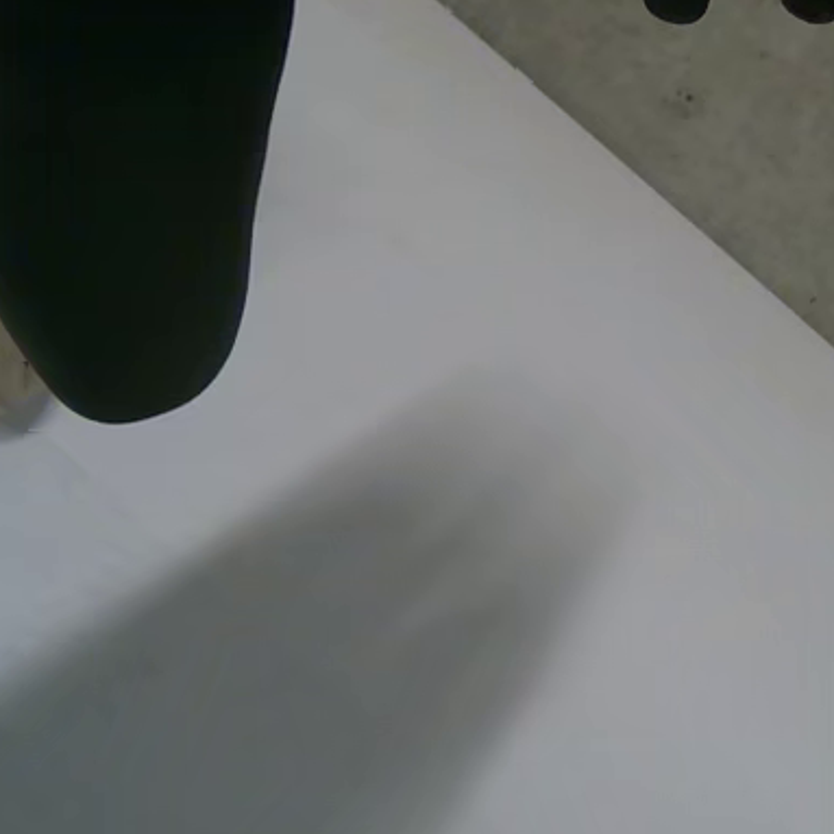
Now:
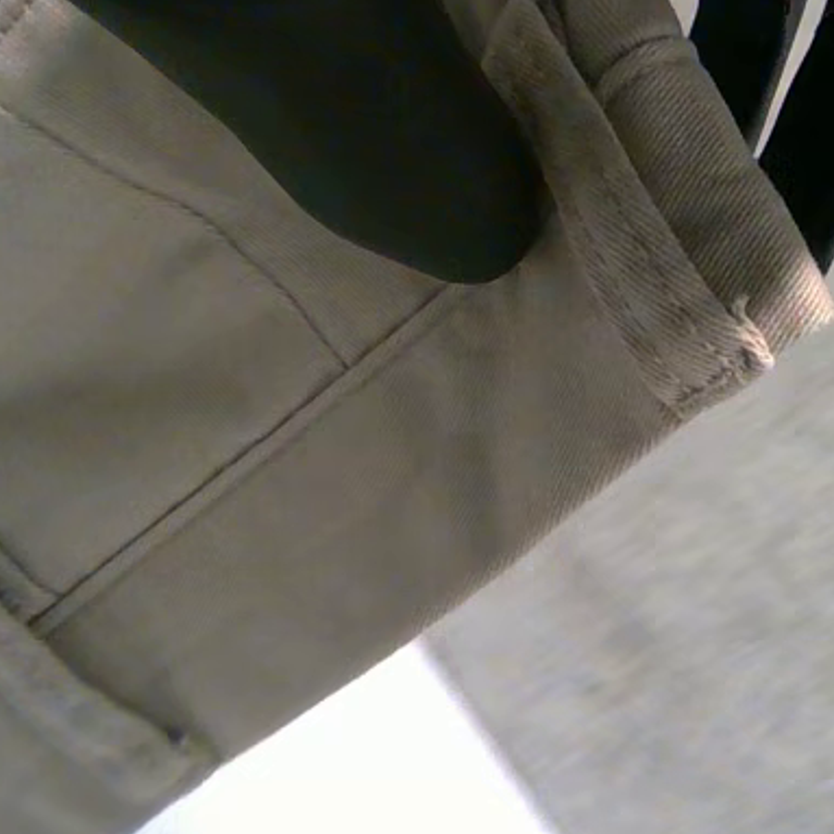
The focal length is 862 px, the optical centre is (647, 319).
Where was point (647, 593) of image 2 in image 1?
out of view
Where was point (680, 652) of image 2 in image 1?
out of view
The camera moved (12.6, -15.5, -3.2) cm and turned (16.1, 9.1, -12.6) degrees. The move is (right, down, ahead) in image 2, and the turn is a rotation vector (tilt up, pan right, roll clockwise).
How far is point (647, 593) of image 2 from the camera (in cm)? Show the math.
Same point in image 1: out of view, so can't triangulate
Depth ≈ 72.1 cm
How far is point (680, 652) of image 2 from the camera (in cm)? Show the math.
Same point in image 1: out of view, so can't triangulate
Depth ≈ 71.7 cm
